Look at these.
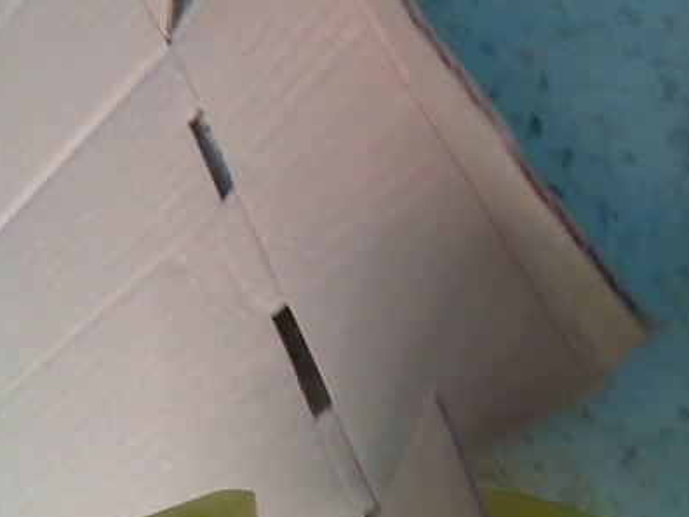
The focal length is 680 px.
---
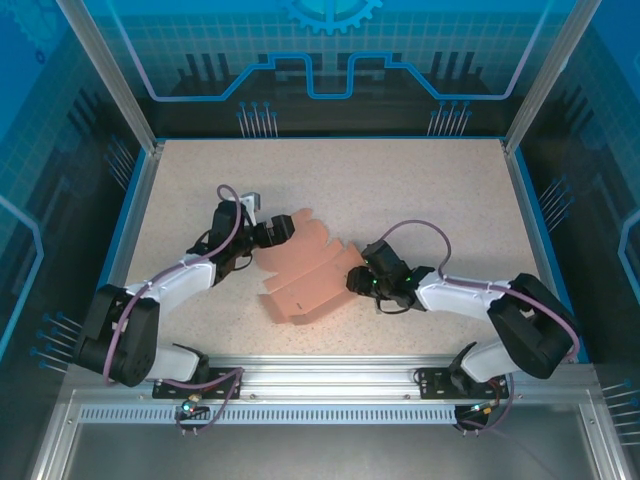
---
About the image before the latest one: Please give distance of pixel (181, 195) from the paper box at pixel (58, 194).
0.039 m
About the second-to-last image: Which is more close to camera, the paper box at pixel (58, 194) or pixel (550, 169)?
Pixel (550, 169)
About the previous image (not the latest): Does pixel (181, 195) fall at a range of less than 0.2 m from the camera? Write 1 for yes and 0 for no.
1
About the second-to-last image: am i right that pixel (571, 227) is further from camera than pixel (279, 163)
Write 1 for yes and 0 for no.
0
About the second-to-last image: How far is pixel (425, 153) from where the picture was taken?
0.111 m
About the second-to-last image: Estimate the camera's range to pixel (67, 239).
0.160 m
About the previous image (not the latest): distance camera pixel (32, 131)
0.165 m
